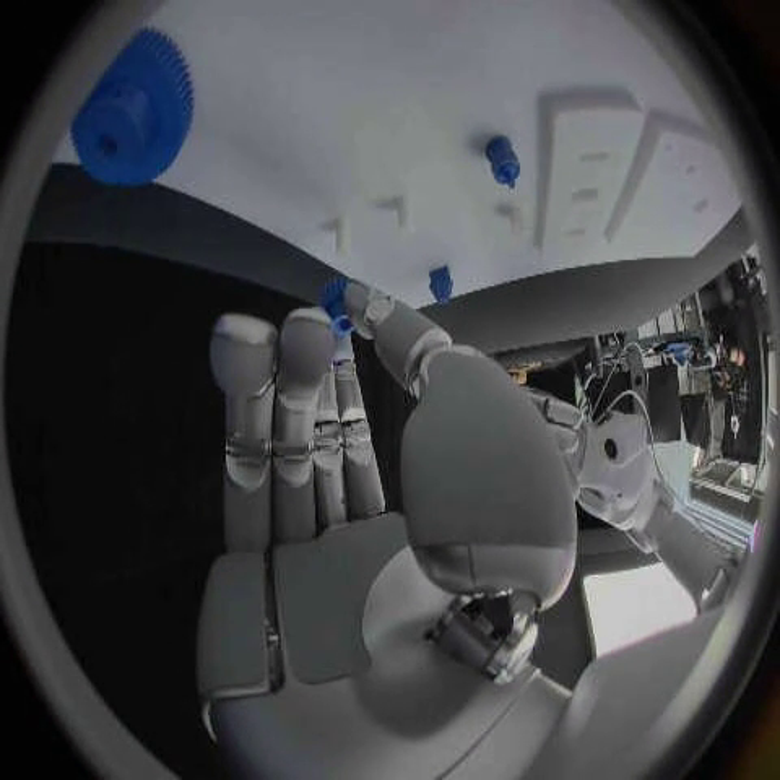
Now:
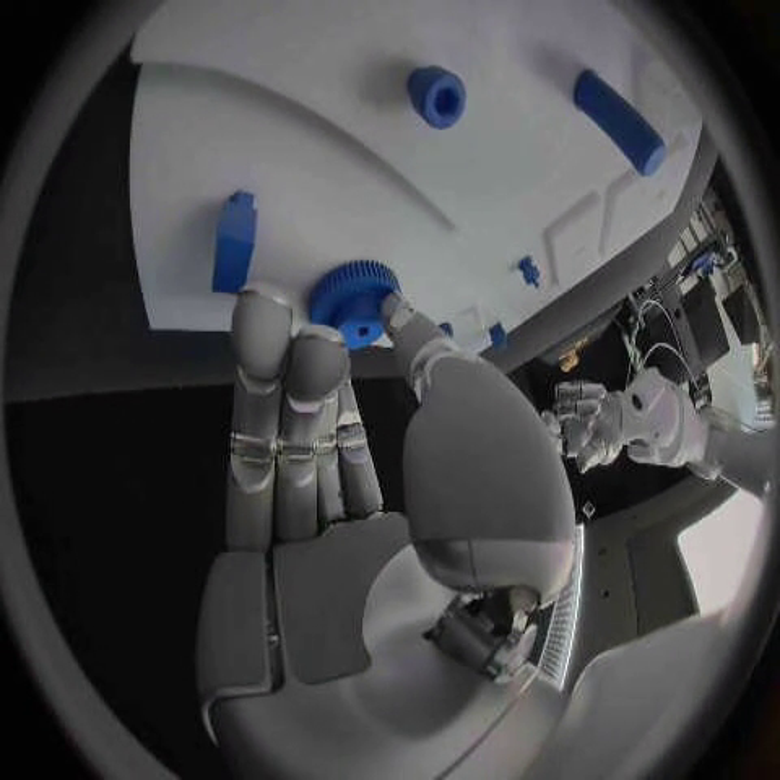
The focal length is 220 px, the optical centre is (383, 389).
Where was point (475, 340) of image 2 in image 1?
[409, 280]
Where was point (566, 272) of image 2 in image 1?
[558, 225]
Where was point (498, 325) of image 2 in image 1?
[443, 269]
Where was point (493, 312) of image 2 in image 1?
[437, 238]
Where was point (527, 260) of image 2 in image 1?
[503, 144]
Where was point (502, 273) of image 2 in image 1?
[456, 152]
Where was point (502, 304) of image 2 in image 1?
[454, 230]
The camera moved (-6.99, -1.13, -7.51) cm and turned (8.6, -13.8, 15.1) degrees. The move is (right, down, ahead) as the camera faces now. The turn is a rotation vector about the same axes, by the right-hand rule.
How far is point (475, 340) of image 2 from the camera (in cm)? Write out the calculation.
In image 1: (409, 280)
Lens distortion: too large to triangulate
Depth by eye ≈ 28.0 cm
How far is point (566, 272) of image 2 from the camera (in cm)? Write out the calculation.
In image 1: (558, 225)
Lens distortion: too large to triangulate
Depth by eye ≈ 16.8 cm
